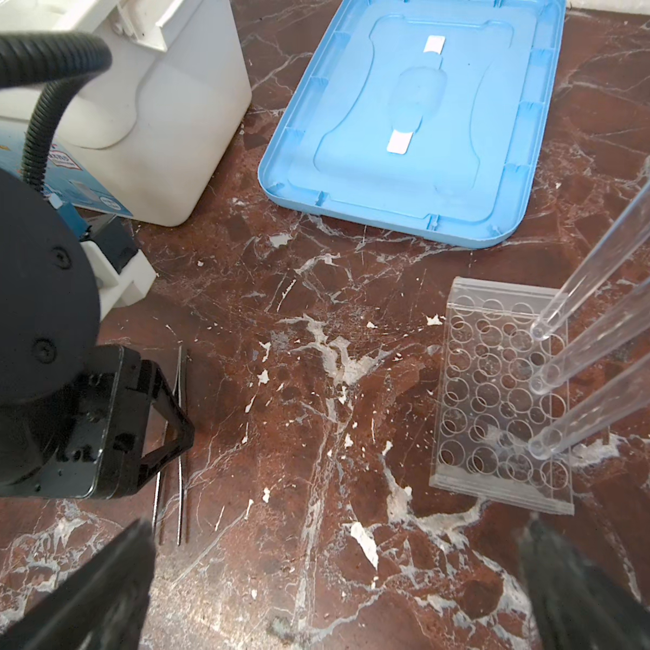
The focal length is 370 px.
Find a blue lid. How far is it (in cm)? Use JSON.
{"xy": [406, 143], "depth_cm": 35.7}
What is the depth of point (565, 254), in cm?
29.9
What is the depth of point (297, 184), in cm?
35.6
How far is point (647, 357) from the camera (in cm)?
14.7
